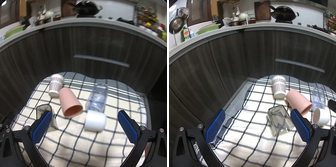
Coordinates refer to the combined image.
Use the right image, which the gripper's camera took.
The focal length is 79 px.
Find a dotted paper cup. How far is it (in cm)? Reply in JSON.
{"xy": [278, 86], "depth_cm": 33.5}
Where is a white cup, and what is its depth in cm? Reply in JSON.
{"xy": [321, 116], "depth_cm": 19.7}
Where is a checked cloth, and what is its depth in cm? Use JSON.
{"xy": [253, 145], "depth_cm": 21.2}
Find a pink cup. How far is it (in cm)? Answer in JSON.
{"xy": [298, 101], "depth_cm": 26.4}
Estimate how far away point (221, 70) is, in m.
0.662
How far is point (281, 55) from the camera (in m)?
0.769
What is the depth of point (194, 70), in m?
0.405
